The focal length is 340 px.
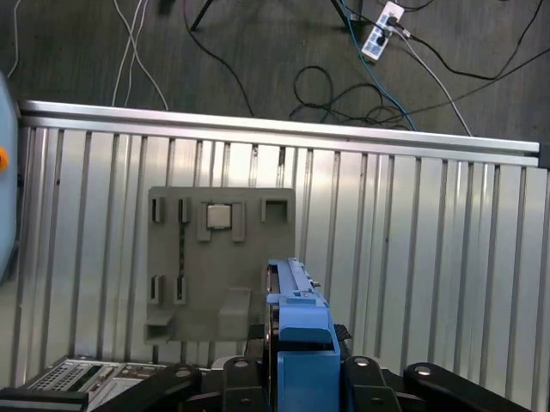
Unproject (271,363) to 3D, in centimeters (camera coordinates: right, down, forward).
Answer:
(-0.1, 5.7, 12.6)

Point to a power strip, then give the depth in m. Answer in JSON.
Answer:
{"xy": [382, 34], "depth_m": 1.327}

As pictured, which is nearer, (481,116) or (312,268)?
(312,268)

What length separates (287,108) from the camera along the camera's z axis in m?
1.34

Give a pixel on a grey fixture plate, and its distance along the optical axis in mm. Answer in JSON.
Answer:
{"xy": [219, 257], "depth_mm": 480}

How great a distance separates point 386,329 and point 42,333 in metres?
0.49

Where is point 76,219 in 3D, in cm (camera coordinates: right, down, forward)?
(-28.2, 1.4, 48.5)

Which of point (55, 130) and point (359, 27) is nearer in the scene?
point (55, 130)

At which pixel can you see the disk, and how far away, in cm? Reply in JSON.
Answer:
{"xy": [296, 330], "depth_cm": 12.1}

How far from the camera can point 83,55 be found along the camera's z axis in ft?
4.37

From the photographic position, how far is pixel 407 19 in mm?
1354

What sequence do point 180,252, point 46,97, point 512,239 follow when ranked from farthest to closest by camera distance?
1. point 46,97
2. point 512,239
3. point 180,252

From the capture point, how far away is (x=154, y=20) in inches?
52.49

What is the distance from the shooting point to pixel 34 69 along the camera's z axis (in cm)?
132.9

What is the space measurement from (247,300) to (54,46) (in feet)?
4.72

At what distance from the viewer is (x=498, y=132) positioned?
1369 millimetres

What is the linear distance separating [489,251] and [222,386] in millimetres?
517

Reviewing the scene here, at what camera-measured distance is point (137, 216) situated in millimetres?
488

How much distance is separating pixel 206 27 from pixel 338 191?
114.8cm

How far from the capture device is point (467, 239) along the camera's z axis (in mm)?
499
